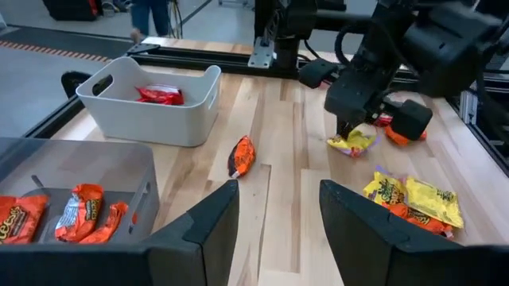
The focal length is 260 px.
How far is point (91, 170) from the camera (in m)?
0.317
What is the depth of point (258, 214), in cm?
32.3
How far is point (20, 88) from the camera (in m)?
2.098
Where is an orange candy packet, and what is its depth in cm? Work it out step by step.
Position in the image: (242, 155)
Edges: (231, 152), (251, 164)
Apparent size = sqrt((251 - 231)^2 + (164 - 152)^2) = 23 px
Physical size ≈ 3.5 cm
Distance from the camera = focal length * physical size / apparent size = 260 * 3.5 / 23 = 39.6 cm
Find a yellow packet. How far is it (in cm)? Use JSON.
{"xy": [433, 201], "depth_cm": 33.6}
